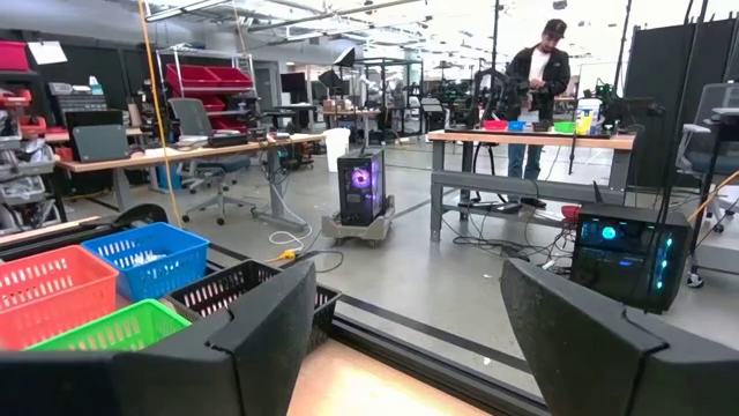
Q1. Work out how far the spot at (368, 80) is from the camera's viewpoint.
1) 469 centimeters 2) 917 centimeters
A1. 1

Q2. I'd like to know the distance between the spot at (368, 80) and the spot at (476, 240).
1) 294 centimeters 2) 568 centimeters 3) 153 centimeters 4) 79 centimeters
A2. 1

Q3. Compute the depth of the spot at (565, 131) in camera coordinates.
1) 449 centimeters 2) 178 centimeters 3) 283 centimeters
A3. 2

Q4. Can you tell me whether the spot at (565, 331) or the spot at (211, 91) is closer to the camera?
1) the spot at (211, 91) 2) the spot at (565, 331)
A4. 2

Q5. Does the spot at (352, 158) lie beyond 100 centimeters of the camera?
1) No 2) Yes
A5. 2

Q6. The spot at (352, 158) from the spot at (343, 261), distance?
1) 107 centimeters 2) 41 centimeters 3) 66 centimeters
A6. 3

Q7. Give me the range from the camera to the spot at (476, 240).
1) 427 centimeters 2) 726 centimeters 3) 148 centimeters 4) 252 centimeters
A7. 4

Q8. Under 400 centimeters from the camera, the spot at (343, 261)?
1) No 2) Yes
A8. 2

